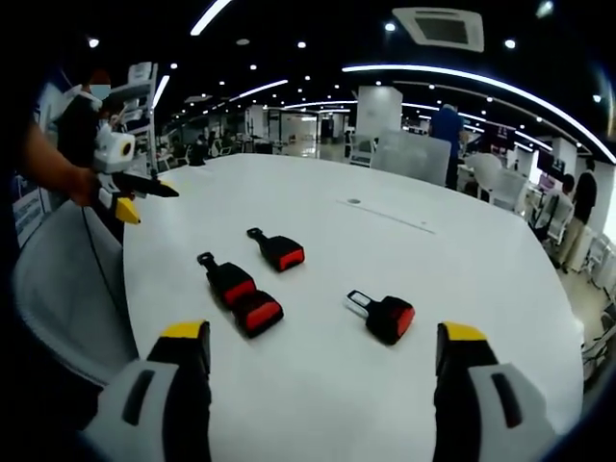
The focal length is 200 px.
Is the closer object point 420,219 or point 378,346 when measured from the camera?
point 378,346

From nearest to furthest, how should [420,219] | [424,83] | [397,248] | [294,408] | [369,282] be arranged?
[294,408]
[369,282]
[397,248]
[420,219]
[424,83]

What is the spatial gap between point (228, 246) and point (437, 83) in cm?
597.3

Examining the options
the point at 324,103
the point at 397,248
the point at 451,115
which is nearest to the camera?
the point at 397,248

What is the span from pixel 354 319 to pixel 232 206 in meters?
0.462

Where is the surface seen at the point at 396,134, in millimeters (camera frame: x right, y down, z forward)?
(487, -614, 1044)

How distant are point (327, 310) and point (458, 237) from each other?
0.399 m

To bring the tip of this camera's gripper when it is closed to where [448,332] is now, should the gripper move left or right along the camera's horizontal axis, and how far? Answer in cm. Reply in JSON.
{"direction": "right", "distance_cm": 6.7}

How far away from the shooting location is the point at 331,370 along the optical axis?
0.570ft

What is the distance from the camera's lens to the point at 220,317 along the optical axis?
22.4cm

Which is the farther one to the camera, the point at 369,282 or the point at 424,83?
the point at 424,83

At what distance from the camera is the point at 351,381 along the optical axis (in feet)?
0.528

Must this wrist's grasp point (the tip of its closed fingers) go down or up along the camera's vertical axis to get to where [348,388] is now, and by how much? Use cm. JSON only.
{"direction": "down", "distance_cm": 8.5}

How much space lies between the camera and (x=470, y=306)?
232 mm

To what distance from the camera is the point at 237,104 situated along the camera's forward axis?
538.3cm

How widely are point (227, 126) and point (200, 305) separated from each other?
6958mm

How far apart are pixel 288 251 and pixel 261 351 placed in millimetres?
156

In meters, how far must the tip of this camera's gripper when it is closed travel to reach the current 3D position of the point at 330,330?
0.106

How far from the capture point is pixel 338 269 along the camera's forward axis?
0.317 metres

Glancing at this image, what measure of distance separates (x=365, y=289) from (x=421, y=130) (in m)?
6.742

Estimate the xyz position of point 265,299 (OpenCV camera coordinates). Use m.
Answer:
(-0.057, 0.072, 0.220)

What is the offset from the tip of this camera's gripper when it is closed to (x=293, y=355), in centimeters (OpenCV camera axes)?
(-2.7, 6.4, 6.3)

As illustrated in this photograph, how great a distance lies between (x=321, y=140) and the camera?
5911mm

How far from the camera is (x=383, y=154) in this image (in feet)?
3.622

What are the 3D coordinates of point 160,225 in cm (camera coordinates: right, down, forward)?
(-42.4, -2.9, 43.9)

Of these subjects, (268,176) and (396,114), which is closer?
(268,176)

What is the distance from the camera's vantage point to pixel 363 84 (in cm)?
447.2
